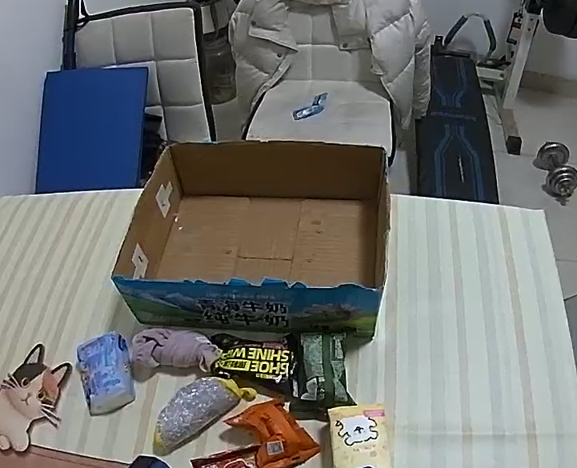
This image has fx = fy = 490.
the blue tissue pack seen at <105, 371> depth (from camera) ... 60.8 cm.
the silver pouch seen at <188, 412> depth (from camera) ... 56.8 cm.
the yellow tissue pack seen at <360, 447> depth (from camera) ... 51.6 cm.
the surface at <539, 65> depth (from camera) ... 227.5 cm.
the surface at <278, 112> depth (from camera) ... 155.5 cm.
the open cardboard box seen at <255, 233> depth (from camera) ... 79.1 cm.
